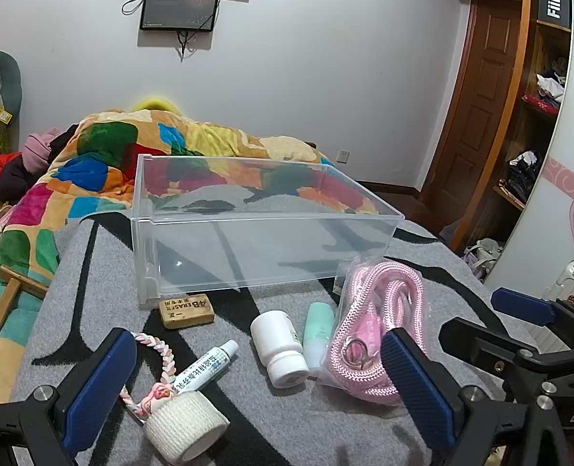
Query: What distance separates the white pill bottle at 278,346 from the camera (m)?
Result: 0.176 m from the camera.
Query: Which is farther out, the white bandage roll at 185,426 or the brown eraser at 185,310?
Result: The brown eraser, I'd say.
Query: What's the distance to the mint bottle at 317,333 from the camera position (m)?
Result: The mint bottle at 317,333 sits about 0.207 m away.
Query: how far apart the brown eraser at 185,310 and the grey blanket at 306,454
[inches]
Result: Just about 5.2 in.
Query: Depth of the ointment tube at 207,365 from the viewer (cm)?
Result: 16.3 cm from the camera.
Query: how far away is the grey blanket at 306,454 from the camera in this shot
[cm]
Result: About 13.4 cm from the camera.
